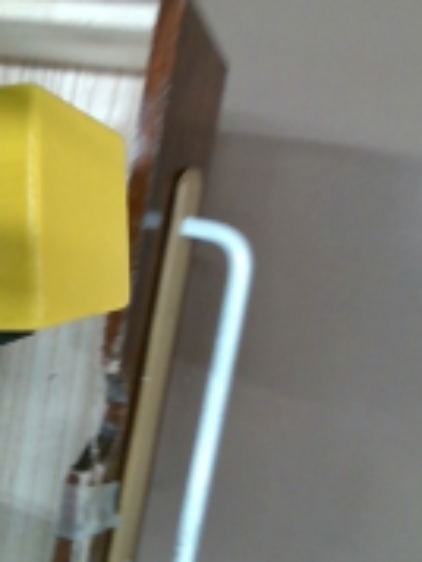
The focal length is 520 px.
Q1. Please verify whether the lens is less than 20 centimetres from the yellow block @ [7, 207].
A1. Yes.

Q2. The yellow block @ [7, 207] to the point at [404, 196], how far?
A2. 27.9 centimetres.

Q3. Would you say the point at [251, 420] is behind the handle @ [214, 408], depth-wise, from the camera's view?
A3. Yes.

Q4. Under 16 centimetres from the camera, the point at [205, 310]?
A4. No.

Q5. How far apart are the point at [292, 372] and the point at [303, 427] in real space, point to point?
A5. 3.7 centimetres.

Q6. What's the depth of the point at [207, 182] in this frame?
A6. 35.8 centimetres.

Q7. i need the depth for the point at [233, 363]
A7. 35.9 centimetres.

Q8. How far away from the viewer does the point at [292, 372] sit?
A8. 34.9 centimetres.

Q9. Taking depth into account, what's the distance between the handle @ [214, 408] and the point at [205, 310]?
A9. 15.4 centimetres.

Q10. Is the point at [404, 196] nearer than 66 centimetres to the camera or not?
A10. Yes.

